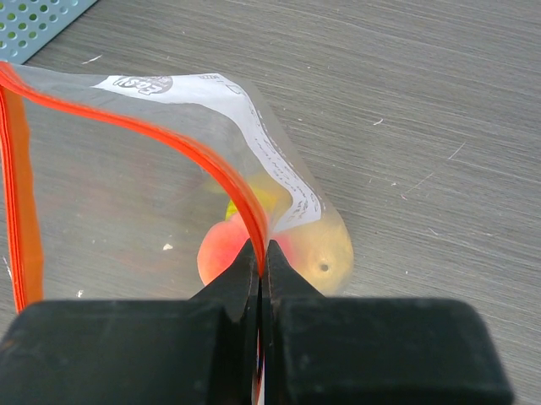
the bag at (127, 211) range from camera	37 cm
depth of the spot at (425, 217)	36 cm
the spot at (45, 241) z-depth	37 cm
